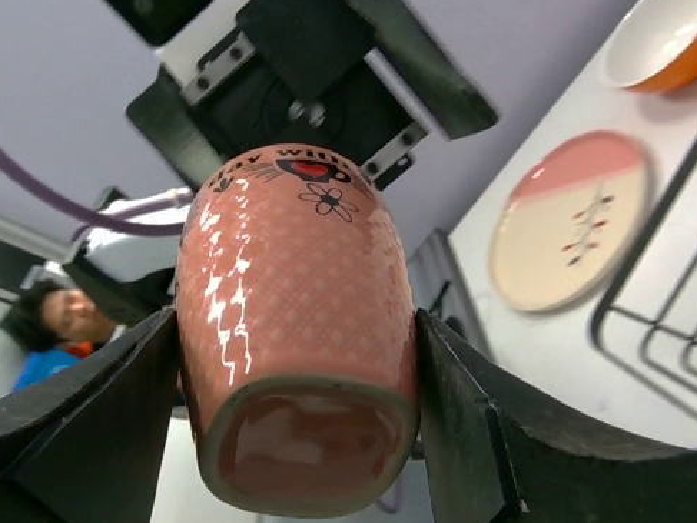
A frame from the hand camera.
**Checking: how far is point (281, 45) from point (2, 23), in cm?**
60.8 centimeters.

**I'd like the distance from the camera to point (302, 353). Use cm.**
10.8 centimeters.

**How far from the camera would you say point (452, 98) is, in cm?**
19.4 centimeters.

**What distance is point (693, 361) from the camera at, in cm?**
41.9 centimeters.

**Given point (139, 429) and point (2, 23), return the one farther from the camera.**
Point (2, 23).

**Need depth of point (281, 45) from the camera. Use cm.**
24.1 centimeters.

